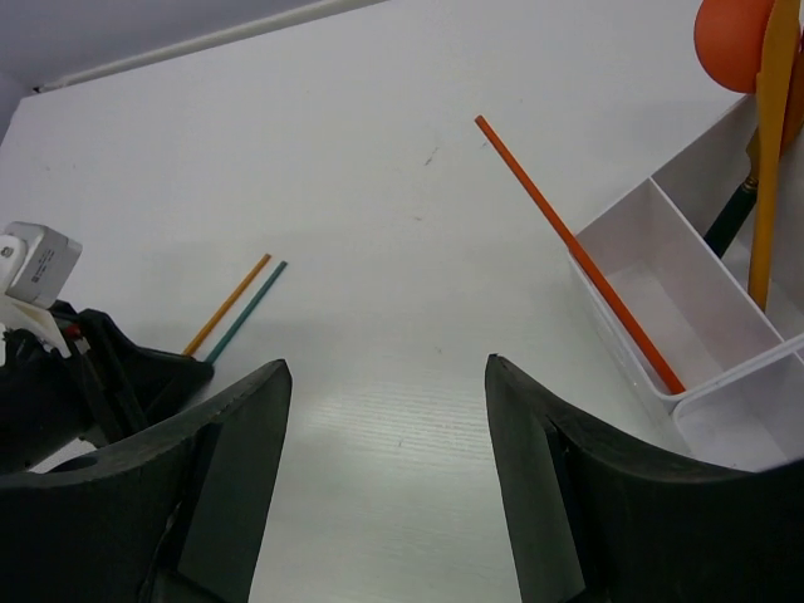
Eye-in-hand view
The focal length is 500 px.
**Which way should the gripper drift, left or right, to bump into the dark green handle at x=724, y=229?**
right

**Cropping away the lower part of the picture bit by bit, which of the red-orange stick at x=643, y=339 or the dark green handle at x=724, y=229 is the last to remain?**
the dark green handle

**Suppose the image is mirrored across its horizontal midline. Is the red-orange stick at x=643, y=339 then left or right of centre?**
right

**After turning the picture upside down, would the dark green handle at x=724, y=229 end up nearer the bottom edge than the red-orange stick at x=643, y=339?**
yes

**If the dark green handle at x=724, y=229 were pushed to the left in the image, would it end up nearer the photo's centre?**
yes

